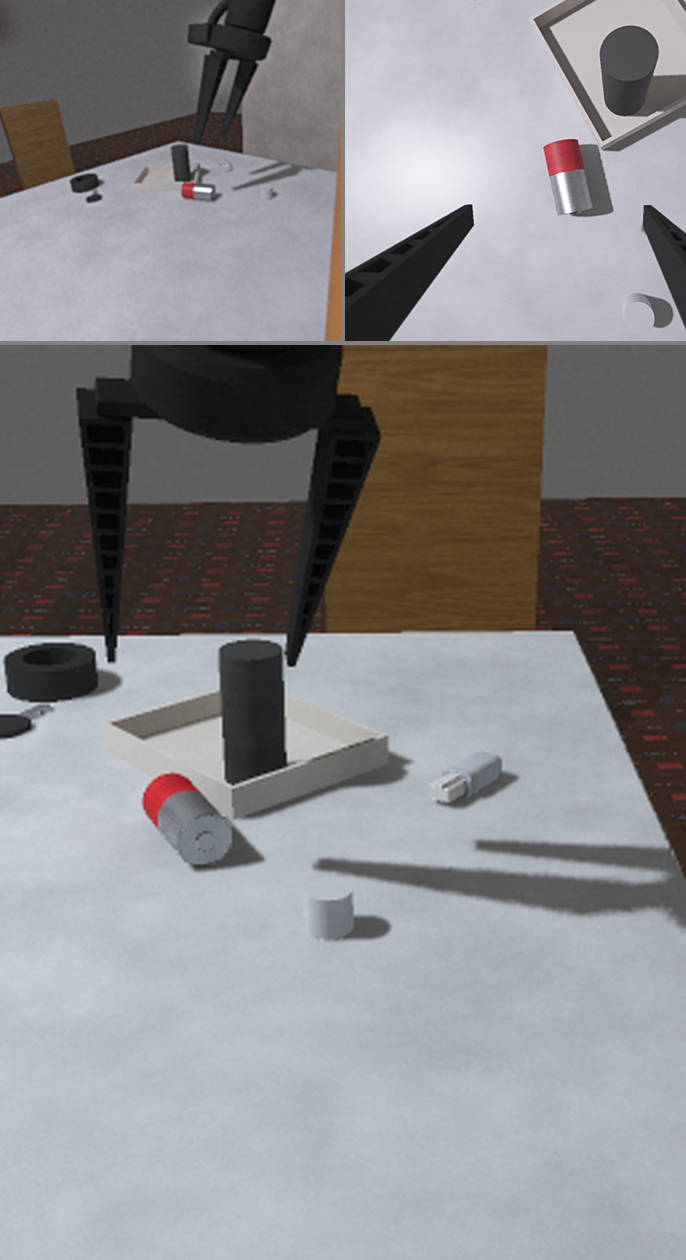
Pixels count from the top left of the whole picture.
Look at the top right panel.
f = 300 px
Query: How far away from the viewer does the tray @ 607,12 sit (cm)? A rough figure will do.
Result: 22 centimetres
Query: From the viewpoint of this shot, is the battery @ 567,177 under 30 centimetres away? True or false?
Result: True
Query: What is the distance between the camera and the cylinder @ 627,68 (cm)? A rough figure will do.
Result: 15 centimetres
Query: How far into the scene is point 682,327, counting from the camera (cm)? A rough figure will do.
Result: 19 centimetres
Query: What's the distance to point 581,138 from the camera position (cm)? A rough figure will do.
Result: 22 centimetres
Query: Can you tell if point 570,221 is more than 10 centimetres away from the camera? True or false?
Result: True
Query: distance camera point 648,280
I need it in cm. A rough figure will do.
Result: 20 centimetres
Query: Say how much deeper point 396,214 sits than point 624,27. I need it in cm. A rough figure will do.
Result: 12 centimetres
